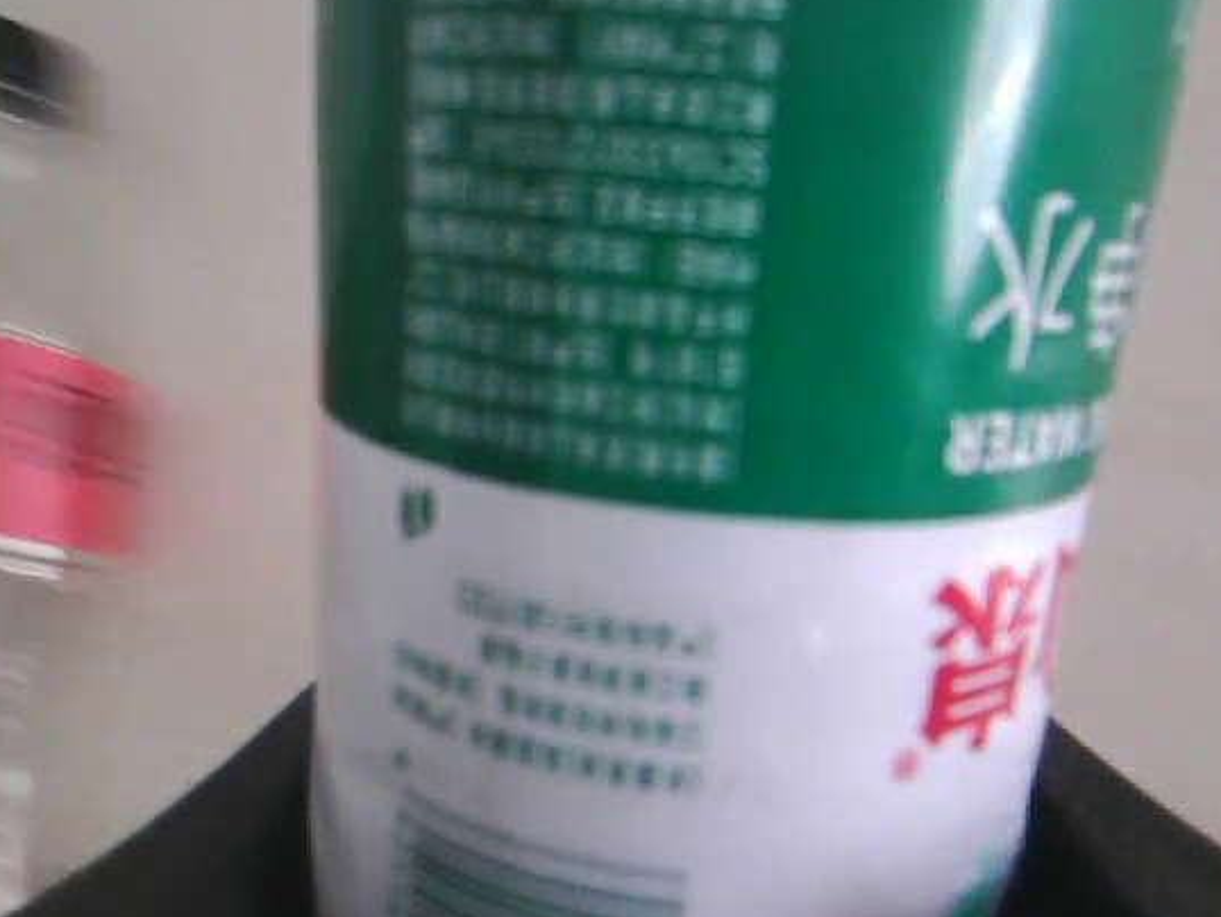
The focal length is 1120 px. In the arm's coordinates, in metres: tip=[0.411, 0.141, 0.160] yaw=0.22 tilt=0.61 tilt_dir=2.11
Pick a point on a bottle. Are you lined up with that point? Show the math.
Bottle: pixel (35, 436)
Spot straight below the gripper: (654, 743)
Error right in the image ≈ -0.171 m
Error up in the image ≈ 0.064 m
Image right, in the arm's axes = (cos(yaw), sin(yaw)) = (cos(0.22), sin(0.22)) = (0.976, 0.218)
Image up, in the arm's axes = (-sin(yaw), cos(yaw)) = (-0.218, 0.976)
Move = error right × image right + error up × image up = -0.171 × (0.976, 0.218) + 0.064 × (-0.218, 0.976) = (-0.181, 0.025) m
Target = tip + move = (0.411, 0.141) + (-0.181, 0.025) = (0.230, 0.166) m
Length of the move = √((-0.181)² + 0.025²) = 0.183 m
Lined up (within 0.02 m)? 0.183 ≥ 0.02, so no
